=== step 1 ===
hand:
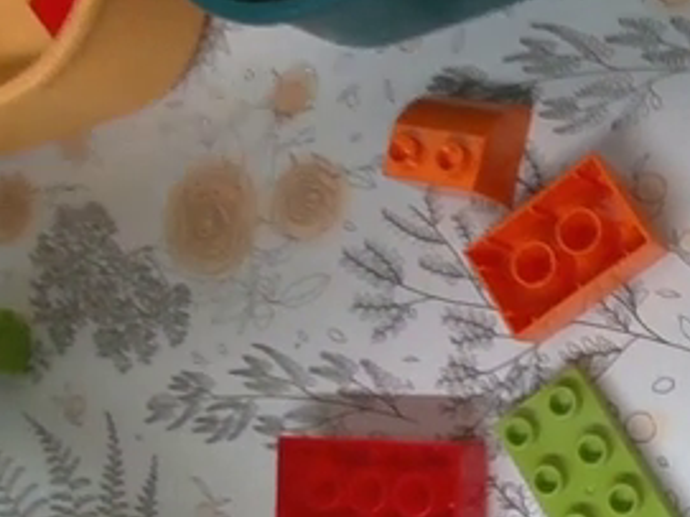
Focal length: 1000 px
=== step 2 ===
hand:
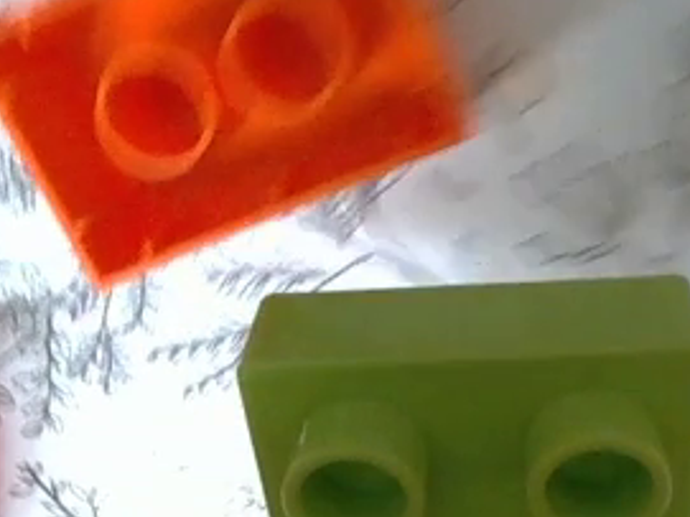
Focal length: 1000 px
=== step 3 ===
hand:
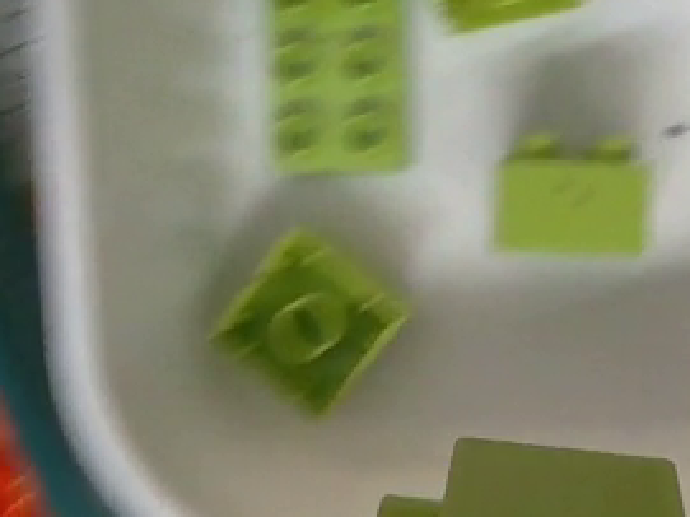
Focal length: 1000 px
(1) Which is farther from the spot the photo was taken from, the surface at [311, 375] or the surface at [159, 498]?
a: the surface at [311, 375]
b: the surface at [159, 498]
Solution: a
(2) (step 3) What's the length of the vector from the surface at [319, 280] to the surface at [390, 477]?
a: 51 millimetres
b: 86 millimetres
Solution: a
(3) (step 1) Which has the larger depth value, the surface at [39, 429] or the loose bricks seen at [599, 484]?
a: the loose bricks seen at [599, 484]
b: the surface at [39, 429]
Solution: b
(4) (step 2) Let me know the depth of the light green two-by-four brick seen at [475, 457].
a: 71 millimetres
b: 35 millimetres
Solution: a
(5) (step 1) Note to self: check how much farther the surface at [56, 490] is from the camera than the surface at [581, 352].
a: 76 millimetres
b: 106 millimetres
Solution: b
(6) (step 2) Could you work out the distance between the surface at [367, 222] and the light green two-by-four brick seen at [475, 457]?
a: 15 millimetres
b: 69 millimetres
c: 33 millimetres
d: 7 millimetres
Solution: b
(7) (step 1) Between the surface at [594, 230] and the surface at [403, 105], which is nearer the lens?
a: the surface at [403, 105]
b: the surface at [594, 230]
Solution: b
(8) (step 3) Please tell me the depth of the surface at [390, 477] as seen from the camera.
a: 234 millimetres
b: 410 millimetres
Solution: a
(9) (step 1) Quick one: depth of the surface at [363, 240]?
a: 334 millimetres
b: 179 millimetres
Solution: a
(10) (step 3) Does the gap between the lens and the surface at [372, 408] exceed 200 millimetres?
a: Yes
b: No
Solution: a
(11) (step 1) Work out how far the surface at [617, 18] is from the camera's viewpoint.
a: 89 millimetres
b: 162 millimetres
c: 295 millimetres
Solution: c
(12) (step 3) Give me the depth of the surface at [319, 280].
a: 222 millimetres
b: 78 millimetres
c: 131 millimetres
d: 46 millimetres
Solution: a
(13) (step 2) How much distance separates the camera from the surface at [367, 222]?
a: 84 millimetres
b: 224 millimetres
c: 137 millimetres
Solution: c
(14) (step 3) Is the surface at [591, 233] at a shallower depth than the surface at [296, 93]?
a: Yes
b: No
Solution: a
